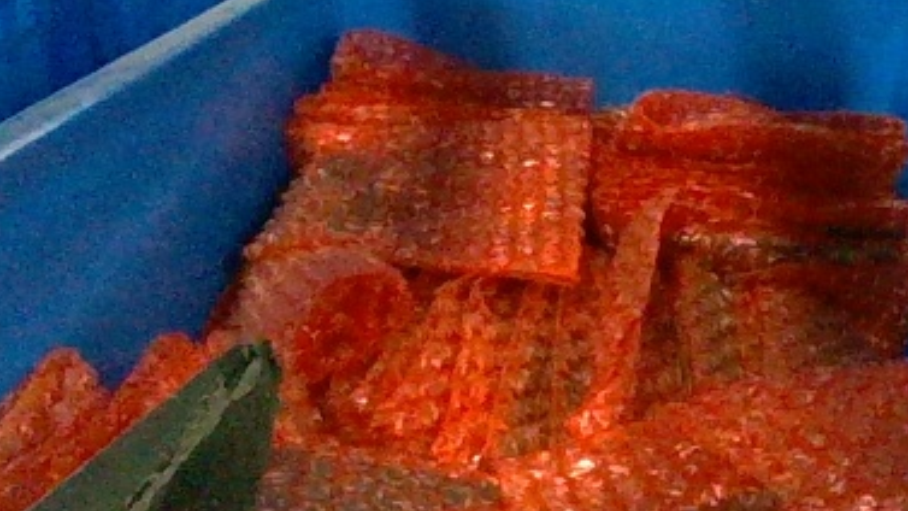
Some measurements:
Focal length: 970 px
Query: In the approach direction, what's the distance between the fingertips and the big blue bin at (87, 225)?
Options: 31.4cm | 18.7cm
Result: 18.7cm
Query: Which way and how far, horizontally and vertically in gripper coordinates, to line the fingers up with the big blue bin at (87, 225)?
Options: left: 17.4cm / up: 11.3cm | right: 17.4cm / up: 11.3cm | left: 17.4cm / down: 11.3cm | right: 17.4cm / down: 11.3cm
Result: left: 17.4cm / down: 11.3cm
